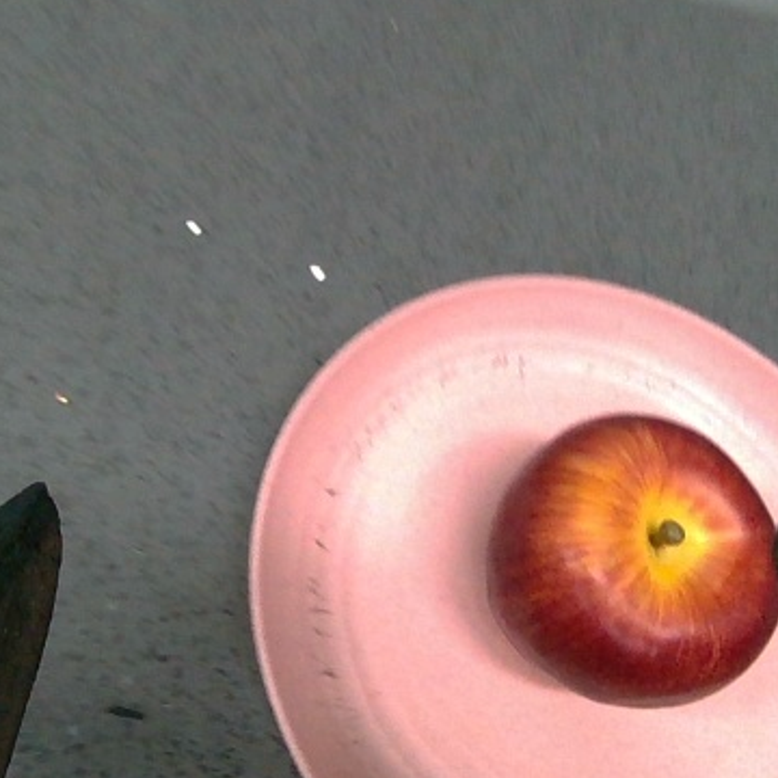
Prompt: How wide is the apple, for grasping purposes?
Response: 75mm

